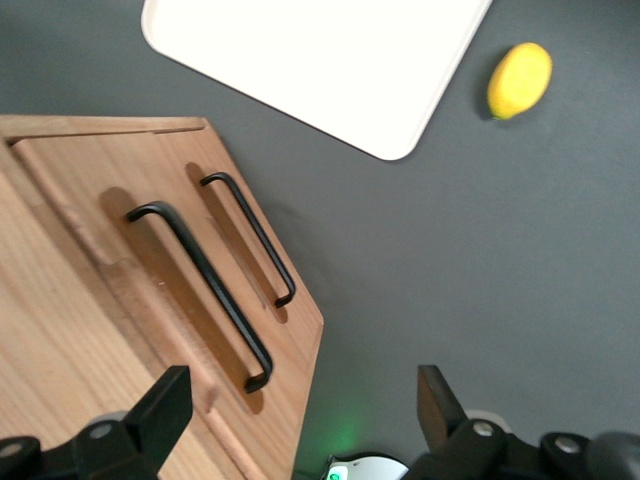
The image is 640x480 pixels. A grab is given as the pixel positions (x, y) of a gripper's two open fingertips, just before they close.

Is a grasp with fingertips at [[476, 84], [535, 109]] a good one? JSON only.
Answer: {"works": true}

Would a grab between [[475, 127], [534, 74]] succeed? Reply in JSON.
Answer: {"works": false, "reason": "finger_hits_object"}

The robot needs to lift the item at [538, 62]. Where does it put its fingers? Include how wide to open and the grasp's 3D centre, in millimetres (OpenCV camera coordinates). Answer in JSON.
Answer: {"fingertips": [[482, 73], [545, 93]], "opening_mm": 78, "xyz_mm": [224, -186, 452]}

